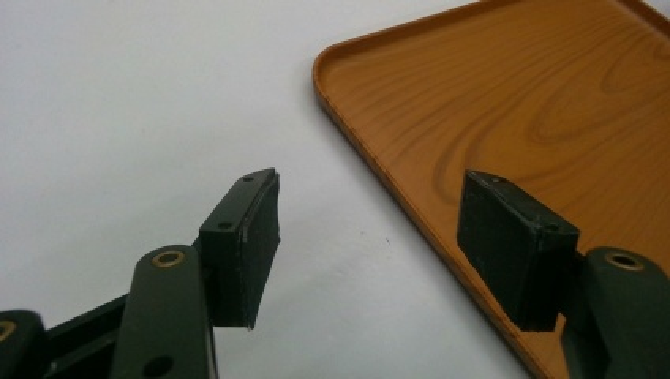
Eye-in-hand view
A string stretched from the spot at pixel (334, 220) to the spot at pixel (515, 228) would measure 0.108 m.
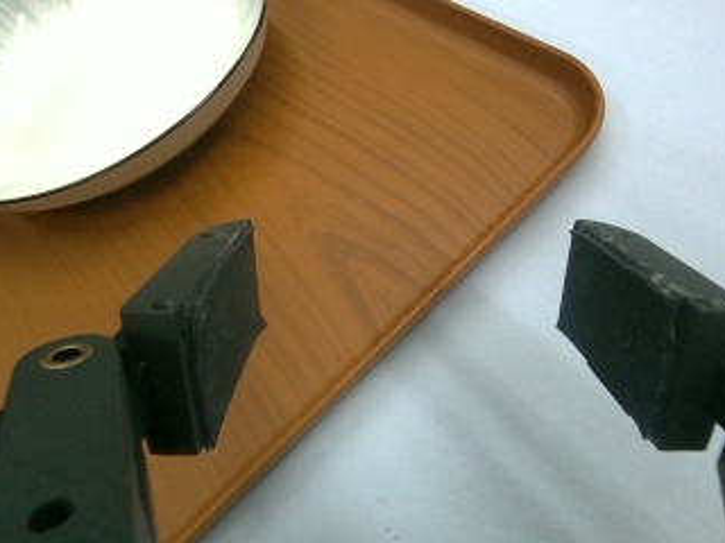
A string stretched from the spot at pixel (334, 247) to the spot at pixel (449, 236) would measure 0.043 m.
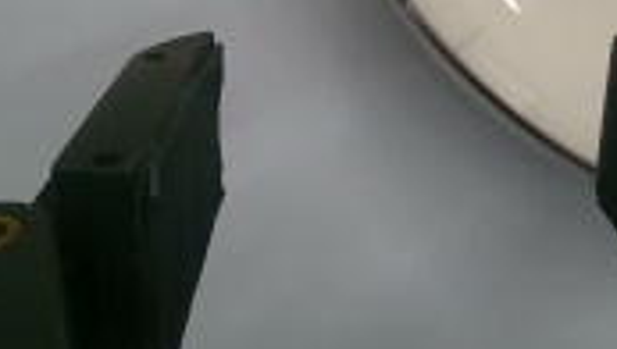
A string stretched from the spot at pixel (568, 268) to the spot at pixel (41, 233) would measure 0.137 m.
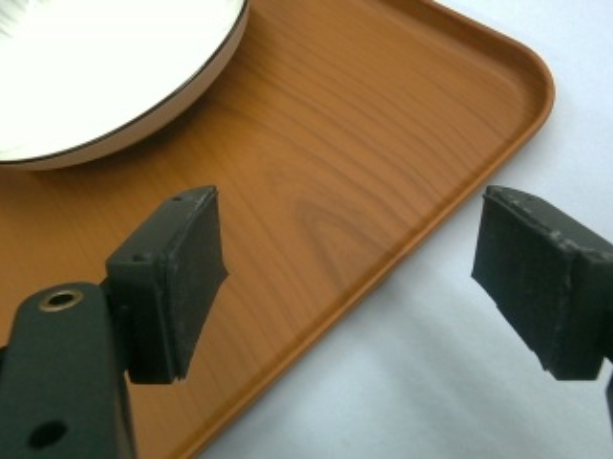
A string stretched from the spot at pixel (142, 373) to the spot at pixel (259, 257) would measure 0.094 m.
